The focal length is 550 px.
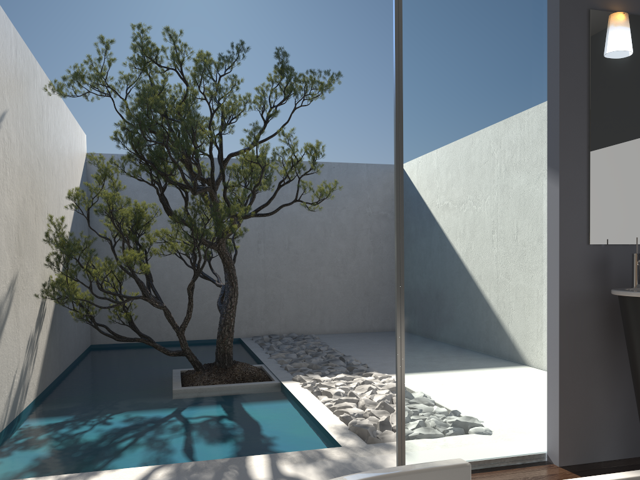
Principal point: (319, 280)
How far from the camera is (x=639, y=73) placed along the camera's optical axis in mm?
3075

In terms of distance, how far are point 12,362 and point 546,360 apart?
12.1ft

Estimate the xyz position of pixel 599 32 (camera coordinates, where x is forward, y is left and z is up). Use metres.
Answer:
(3.00, -1.52, 1.35)

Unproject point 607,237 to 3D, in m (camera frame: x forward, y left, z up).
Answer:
(3.05, -1.58, 0.24)

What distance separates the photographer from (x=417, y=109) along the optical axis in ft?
9.43

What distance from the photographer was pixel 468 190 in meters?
2.96

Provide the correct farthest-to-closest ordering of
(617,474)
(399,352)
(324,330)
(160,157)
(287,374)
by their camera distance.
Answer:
(324,330) > (287,374) > (160,157) > (399,352) > (617,474)

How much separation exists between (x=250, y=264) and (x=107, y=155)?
8.49 feet

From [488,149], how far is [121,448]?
2886 millimetres

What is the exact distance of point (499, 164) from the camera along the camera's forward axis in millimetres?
3007

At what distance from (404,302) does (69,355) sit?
484cm

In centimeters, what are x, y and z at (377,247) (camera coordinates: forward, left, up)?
(908, -95, 54)

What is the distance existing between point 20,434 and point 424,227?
3.15 metres

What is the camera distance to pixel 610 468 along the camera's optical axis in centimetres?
298

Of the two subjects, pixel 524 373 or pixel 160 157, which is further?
pixel 160 157

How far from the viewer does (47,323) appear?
526cm

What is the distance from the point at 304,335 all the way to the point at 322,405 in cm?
416

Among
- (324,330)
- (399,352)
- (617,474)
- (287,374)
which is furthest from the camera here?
(324,330)

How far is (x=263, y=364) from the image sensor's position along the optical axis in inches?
247

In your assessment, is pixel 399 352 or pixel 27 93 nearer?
pixel 399 352

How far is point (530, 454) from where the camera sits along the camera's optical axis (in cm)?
309

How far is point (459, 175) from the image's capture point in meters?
2.95
